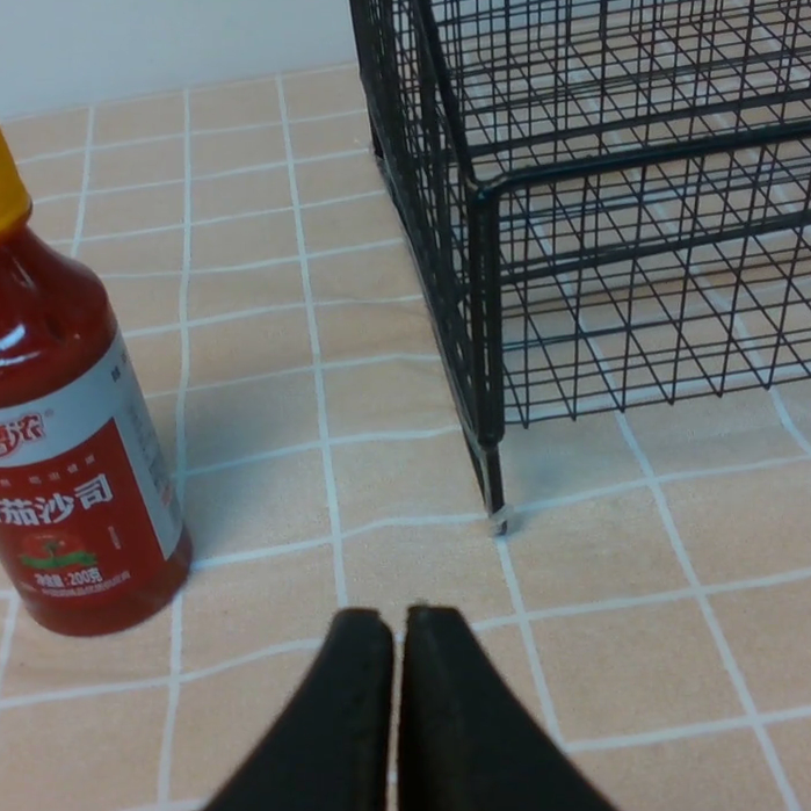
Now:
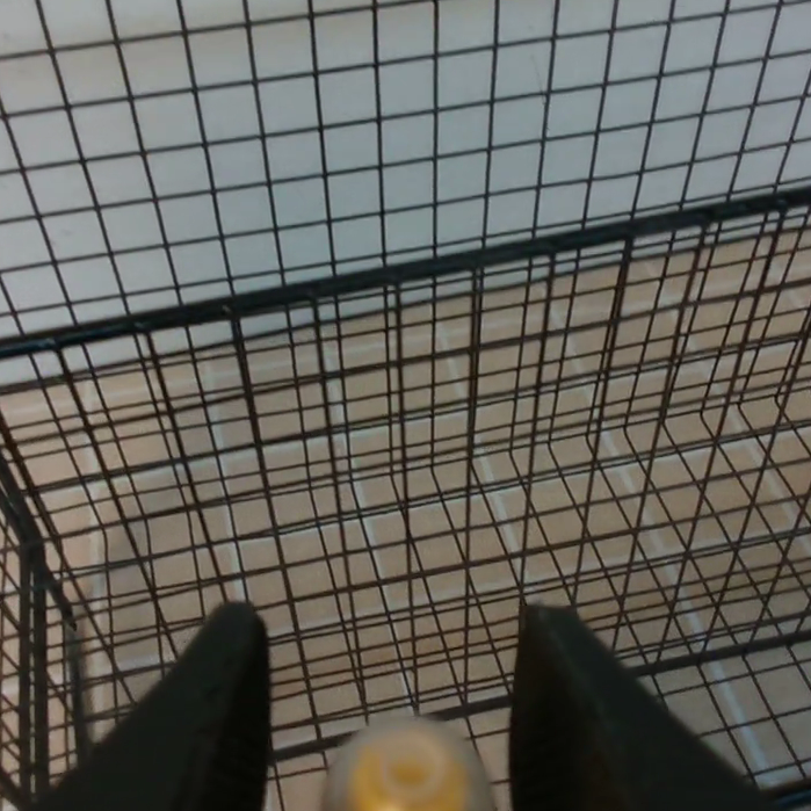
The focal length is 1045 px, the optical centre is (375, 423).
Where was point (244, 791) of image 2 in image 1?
on the gripper
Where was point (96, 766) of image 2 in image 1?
on the gripper
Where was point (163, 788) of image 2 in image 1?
on the gripper
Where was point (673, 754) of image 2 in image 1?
on the gripper
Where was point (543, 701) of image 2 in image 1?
on the gripper
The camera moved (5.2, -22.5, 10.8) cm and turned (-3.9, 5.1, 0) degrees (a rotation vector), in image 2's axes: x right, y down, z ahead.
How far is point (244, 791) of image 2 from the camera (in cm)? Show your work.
Match in image 1: it moves with the camera, so can't triangulate
Depth ≈ 9.6 cm
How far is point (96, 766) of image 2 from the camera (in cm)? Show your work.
Match in image 1: it moves with the camera, so can't triangulate
Depth ≈ 8.2 cm
